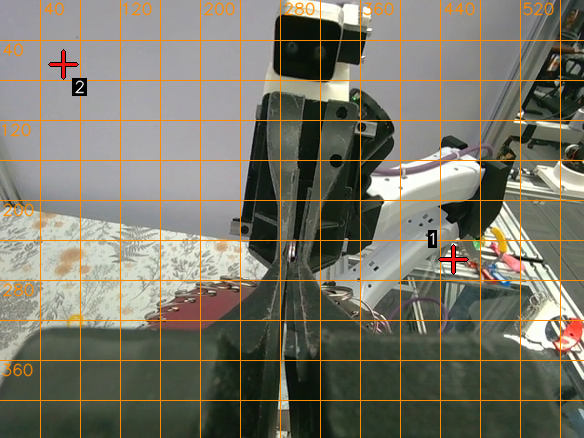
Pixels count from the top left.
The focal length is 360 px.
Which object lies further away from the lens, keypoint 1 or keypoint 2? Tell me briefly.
Out of keypoint 1 and keypoint 2, the one further from the camera is keypoint 1.
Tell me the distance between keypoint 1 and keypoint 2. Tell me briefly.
distance from keypoint 1 to keypoint 2 is roughly 0.928 m
